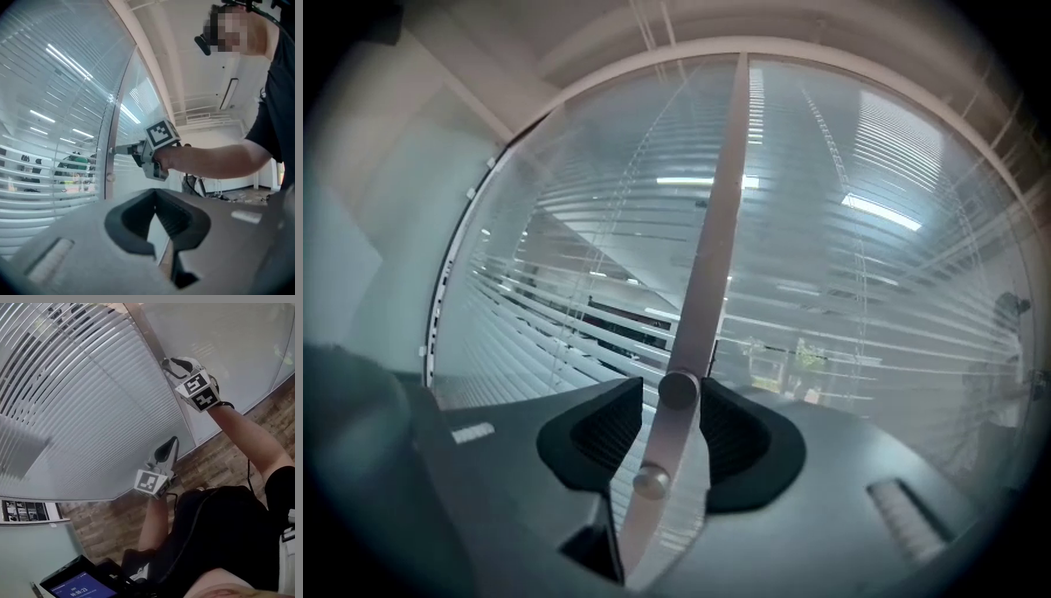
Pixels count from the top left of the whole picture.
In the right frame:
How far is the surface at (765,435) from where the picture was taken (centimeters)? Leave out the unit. 4.6
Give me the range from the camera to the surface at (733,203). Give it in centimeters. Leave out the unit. 14.8
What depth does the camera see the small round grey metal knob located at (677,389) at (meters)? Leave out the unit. 0.102
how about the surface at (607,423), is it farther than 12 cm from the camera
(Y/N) N
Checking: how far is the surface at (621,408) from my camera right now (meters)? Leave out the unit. 0.075
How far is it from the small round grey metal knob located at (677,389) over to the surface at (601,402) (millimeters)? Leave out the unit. 51
